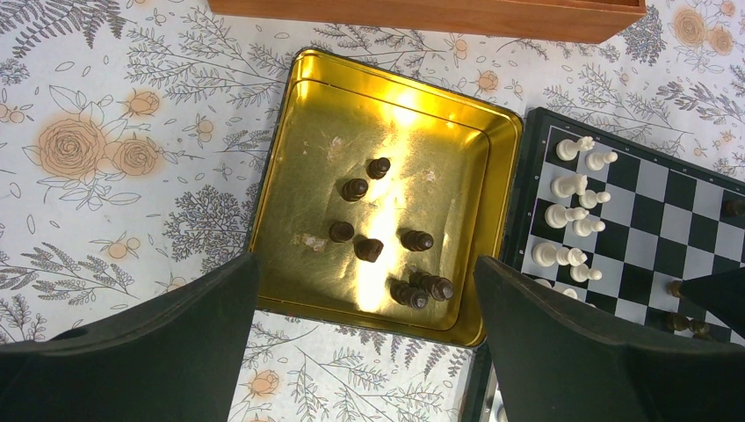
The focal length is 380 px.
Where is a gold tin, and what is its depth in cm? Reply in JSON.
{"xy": [363, 114], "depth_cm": 29.6}
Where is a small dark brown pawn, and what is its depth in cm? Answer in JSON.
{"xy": [355, 186], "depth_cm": 25.6}
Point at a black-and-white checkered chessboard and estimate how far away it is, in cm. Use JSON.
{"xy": [669, 239], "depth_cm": 33.6}
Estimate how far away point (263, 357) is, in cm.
27.4
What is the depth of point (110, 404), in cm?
6.3
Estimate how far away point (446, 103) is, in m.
0.27
